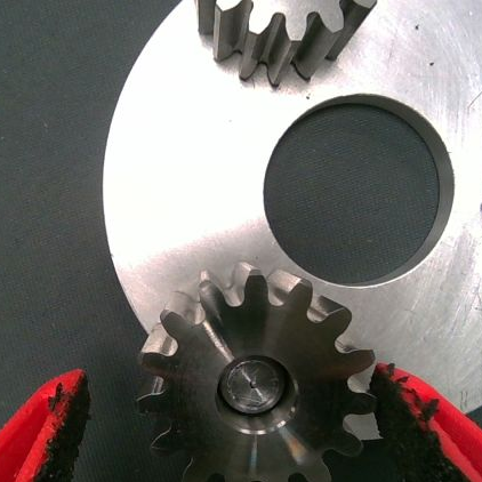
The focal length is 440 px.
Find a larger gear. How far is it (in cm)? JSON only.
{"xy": [256, 393], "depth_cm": 9.1}
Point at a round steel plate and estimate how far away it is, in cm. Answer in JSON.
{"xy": [187, 171], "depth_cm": 11.8}
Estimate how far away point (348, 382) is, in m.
0.09
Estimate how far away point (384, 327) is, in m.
0.12
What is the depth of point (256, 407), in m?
0.09
